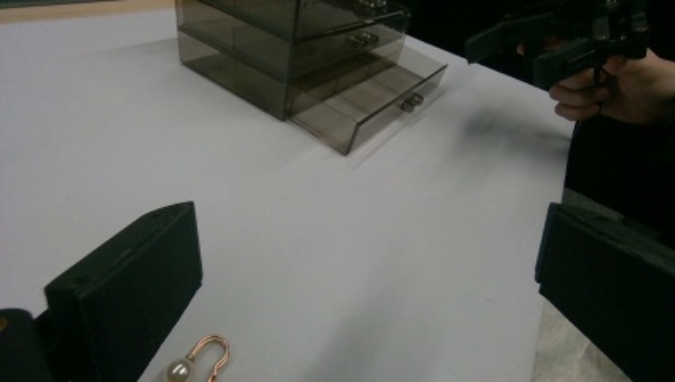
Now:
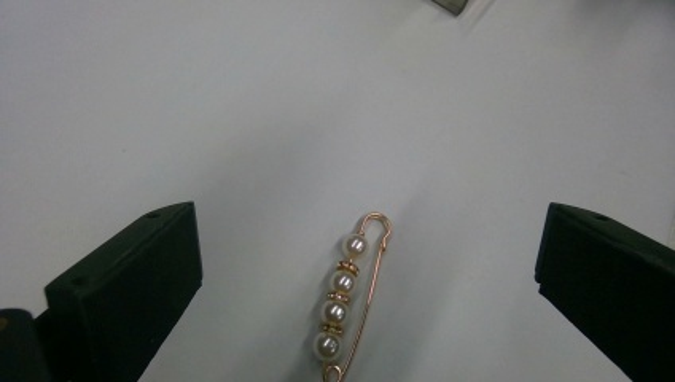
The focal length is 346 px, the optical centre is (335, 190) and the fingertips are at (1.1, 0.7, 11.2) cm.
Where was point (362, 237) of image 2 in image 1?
[188, 363]
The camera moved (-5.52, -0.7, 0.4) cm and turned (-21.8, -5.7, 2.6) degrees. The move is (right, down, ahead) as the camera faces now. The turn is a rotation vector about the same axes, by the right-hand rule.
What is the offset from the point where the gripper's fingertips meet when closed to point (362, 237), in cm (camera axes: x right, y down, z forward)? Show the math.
Match in image 1: (188, 363)
Lens distortion: small
Without the rotation = (188, 363) rotated by (21.8, 5.7, -2.6) degrees = (244, 221)
Shift in x = 244 - 362 = -118 px
Pixels from centre = 244 - 335 = -91 px
Depth = (focal length * move right - pixels from centre * move ahead) / shift = (346 * (-5.52) - (-91) * 0.4) / (-118) = (-1909.92 - (-36.4)) / (-118) = -1873.52 / (-118) = 15.9 cm
Right of the camera = (x - centre x) * depth / focal length = (362 - 335) * 15.9 / 346 = 1.2 cm
Down from the camera = (y - centre y) * depth / focal length = (237 - 190) * 15.9 / 346 = 2.2 cm
Offset = (right, down, depth) - fingertips = (1.2, 2.2, 15.9) - (1.1, 0.7, 11.2) = (0.1, 1.5, 4.7) cm
Between the fingers? no
